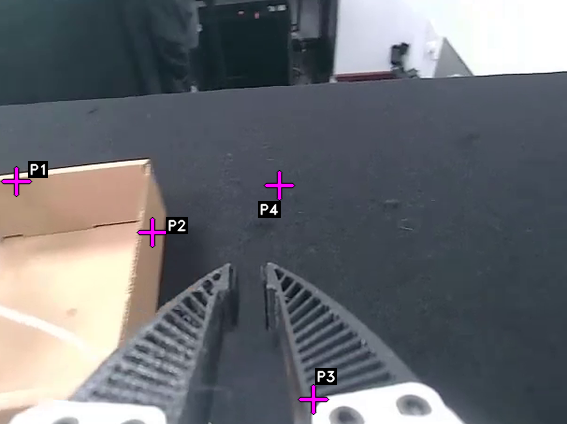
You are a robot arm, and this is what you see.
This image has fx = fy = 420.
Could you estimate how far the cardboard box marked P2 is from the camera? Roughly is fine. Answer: 24 cm.
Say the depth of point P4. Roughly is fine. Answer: 30 cm.
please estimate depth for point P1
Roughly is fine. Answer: 25 cm.
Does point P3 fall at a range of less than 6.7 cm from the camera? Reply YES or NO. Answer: NO.
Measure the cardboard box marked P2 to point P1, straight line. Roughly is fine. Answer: 9 cm.
